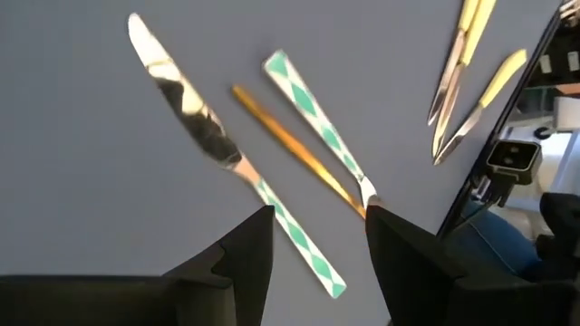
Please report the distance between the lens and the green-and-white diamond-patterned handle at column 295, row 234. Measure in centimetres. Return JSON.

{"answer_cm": 21.5}

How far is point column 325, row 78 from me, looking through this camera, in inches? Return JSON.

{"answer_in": 8.5}

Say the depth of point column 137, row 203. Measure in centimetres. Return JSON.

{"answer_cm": 15.7}

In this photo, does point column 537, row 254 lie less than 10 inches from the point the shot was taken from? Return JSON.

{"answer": false}

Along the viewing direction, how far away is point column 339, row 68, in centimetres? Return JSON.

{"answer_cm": 22.2}

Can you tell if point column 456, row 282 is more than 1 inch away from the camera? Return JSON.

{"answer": true}

